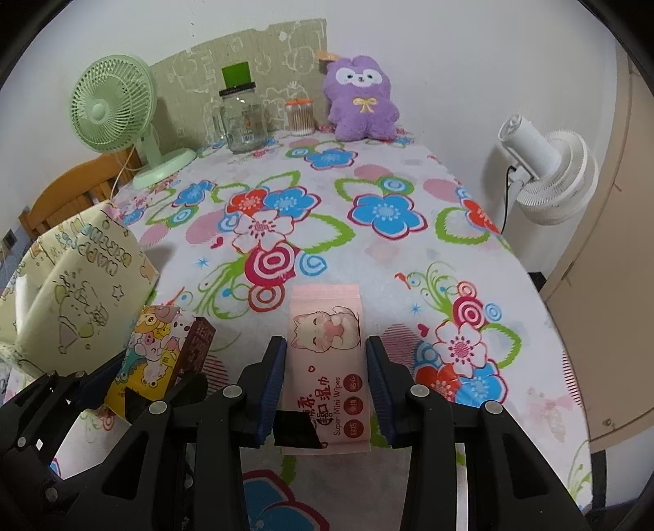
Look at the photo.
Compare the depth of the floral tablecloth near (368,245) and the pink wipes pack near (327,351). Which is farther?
floral tablecloth
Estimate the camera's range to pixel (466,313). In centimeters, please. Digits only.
16.3
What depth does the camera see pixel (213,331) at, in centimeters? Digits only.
13.6
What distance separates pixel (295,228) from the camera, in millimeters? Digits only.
242
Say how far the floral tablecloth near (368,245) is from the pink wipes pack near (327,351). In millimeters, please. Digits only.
125
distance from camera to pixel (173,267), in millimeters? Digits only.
224
